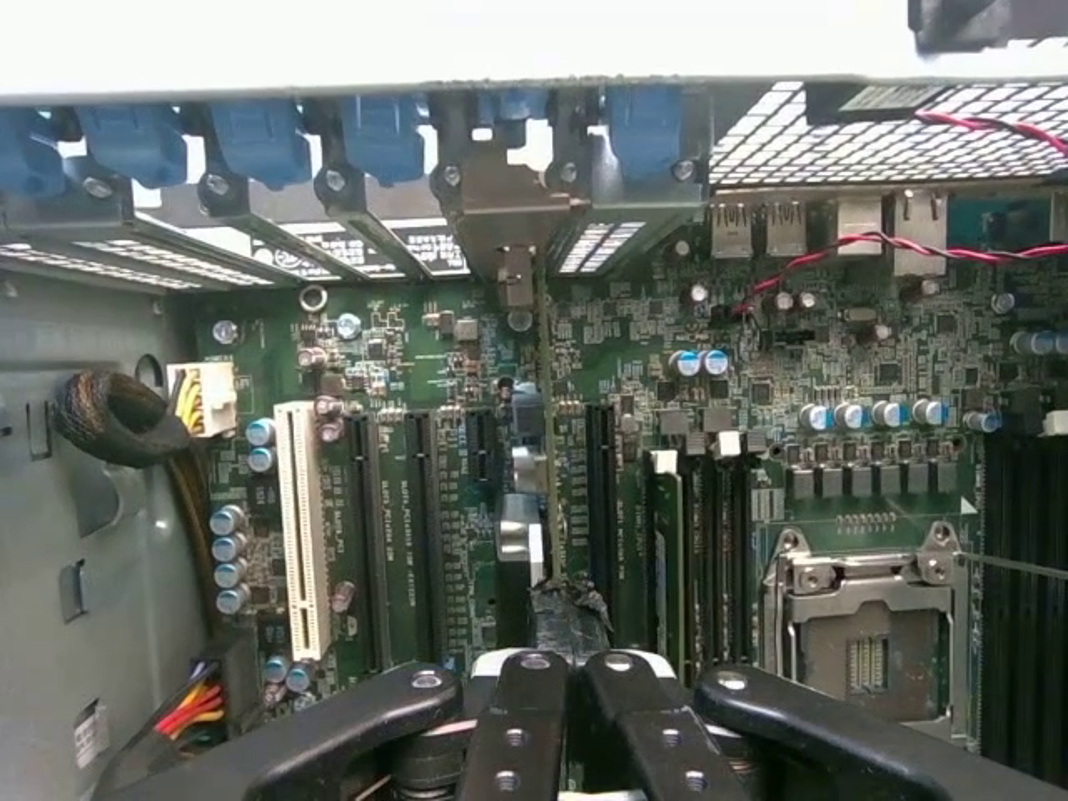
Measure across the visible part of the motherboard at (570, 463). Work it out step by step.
Actual span ≈ 27.2 cm
Opposite edges: (211, 448), (981, 482)
Apparent span = √((981 − 211)² + (482 − 448)²) = 771 px
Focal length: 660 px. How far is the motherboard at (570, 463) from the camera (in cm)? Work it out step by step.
Distance from the camera = focal length × actual span ÷ apparent span = 660 × 27.2 ÷ 771 = 23.3 cm
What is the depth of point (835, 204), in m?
0.20
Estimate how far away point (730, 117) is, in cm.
12.6
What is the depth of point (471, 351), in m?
0.23
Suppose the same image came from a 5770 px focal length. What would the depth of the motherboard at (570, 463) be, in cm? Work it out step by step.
Distance from the camera = focal length × actual span ÷ apparent span = 5770 × 27.2 ÷ 771 = 203.6 cm
